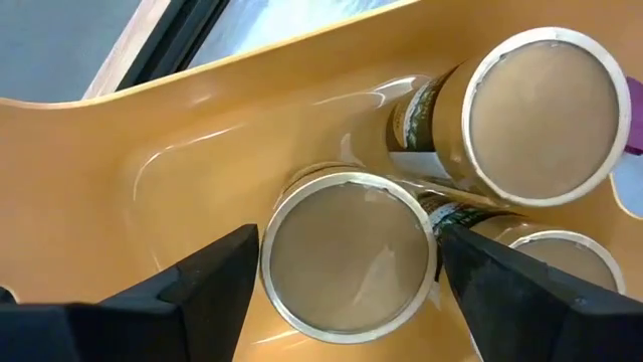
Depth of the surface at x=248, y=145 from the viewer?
The camera sees the surface at x=248, y=145 at a depth of 205 mm.
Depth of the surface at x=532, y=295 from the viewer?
The camera sees the surface at x=532, y=295 at a depth of 67 mm.
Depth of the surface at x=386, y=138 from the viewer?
The camera sees the surface at x=386, y=138 at a depth of 203 mm.
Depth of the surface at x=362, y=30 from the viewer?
The camera sees the surface at x=362, y=30 at a depth of 138 mm.
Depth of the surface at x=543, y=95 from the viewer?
The camera sees the surface at x=543, y=95 at a depth of 104 mm.
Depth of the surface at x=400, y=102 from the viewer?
The camera sees the surface at x=400, y=102 at a depth of 189 mm.
